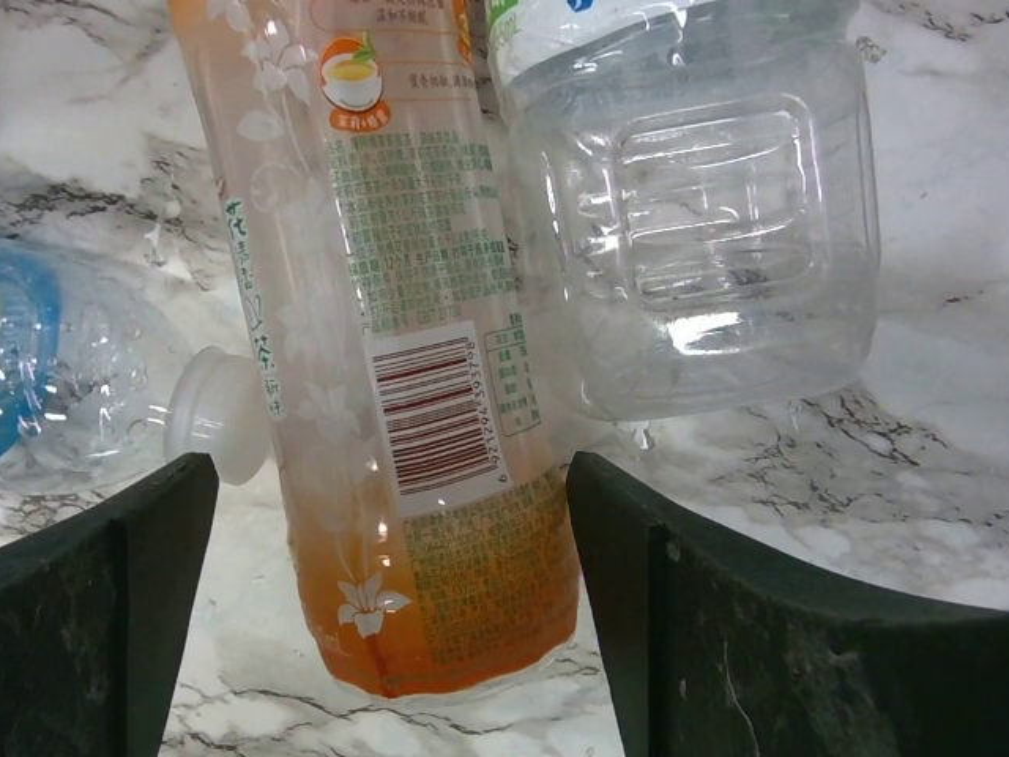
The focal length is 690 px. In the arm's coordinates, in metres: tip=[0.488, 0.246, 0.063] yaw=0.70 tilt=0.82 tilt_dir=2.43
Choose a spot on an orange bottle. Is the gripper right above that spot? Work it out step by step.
Orange bottle: pixel (336, 95)
Spot straight below the gripper: (386, 467)
Error right in the picture ≈ -0.002 m
Error up in the picture ≈ 0.070 m
Picture right, in the arm's axes = (cos(yaw), sin(yaw)) = (cos(0.70), sin(0.70)) = (0.765, 0.644)
Picture up, in the arm's axes = (-sin(yaw), cos(yaw)) = (-0.644, 0.765)
Move = error right × picture right + error up × picture up = -0.002 × (0.765, 0.644) + 0.070 × (-0.644, 0.765) = (-0.047, 0.052) m
Target = tip + move = (0.488, 0.246) + (-0.047, 0.052) = (0.441, 0.298) m
Distance to move = √((-0.047)² + 0.052²) = 0.070 m
Lined up (within 0.02 m)? 0.070 ≥ 0.02, so no
